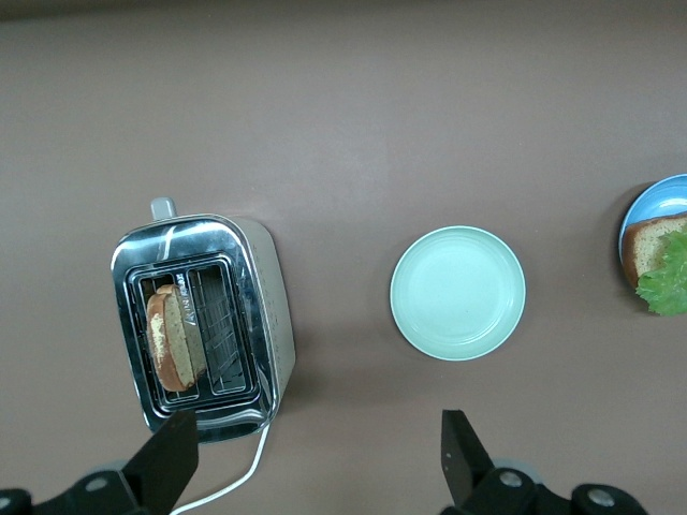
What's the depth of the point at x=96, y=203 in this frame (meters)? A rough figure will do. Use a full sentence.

The point at x=96, y=203 appears at a camera distance of 0.61 m.

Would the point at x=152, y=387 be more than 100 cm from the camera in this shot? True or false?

False

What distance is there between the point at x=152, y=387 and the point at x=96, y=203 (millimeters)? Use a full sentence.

A string stretched from the point at x=152, y=387 to the point at x=96, y=203 would measure 322 mm.

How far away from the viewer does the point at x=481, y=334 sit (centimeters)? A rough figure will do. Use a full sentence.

The distance between the lens and the point at x=481, y=334 is 62 cm.

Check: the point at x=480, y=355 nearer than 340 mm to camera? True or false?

False

